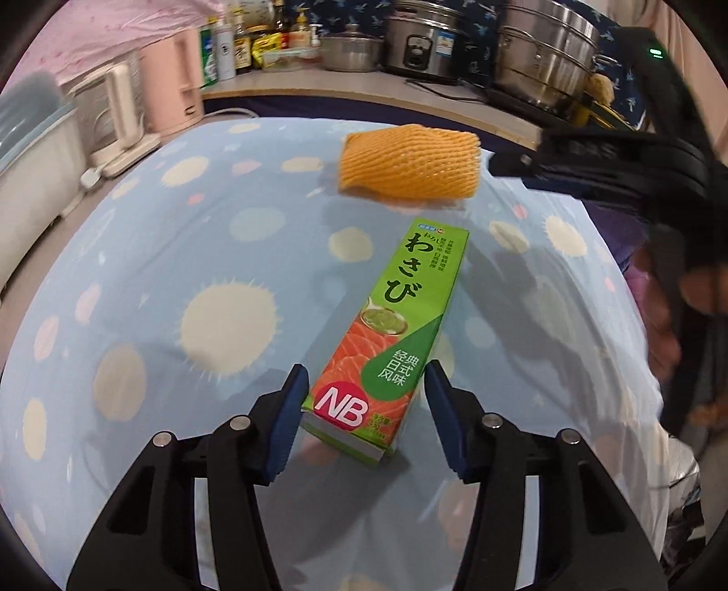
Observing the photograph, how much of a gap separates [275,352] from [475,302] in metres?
0.14

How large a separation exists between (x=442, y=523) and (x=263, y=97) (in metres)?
0.70

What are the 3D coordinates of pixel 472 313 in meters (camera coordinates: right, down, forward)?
(0.073, 0.012, 0.179)

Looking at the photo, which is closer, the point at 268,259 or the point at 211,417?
the point at 211,417

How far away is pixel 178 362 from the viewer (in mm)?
134

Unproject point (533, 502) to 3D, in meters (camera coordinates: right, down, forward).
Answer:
(0.096, 0.119, 0.104)

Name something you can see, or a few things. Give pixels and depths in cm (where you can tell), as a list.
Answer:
- blue spotted tablecloth (181,254): 18.2 cm
- green wasabi box (382,336): 12.3 cm
- orange foam fruit net (409,164)

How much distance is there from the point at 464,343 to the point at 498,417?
94mm

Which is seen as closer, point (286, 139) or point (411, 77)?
point (286, 139)

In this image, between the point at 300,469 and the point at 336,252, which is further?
the point at 336,252

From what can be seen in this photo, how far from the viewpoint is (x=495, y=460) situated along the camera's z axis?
5.6 centimetres

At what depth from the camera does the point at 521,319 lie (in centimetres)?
17.9

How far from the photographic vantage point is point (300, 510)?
10.0 centimetres

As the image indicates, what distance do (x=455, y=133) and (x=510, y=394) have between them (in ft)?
0.72

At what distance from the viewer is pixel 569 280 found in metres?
0.21

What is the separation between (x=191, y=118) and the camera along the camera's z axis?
1.450ft

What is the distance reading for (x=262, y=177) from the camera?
25.3 cm

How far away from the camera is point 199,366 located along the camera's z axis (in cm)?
13.5
